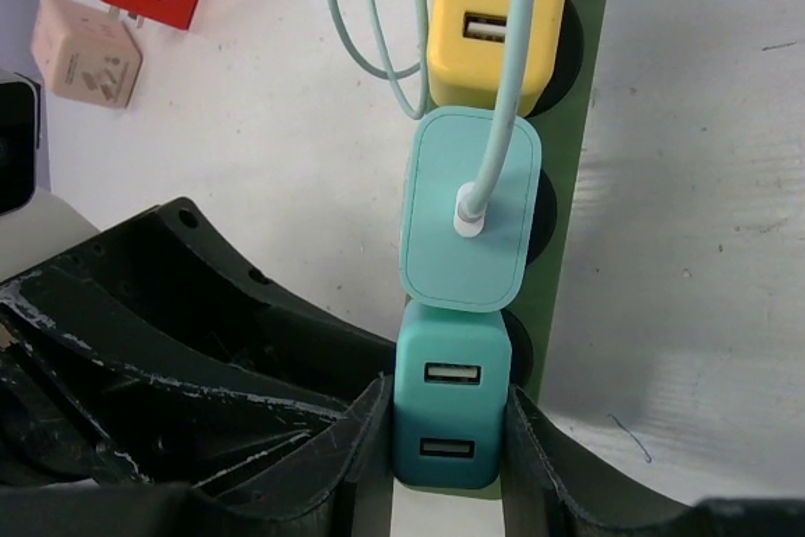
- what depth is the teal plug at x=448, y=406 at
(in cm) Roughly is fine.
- approximately 13 cm
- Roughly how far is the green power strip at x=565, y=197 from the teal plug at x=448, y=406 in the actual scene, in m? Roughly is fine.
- approximately 0.07 m
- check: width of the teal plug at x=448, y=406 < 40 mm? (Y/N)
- Y
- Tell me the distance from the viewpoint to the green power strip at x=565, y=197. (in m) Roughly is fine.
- approximately 0.15 m
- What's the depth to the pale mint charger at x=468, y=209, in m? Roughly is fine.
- approximately 0.11 m
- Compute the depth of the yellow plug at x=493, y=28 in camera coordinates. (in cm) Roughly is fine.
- approximately 11 cm
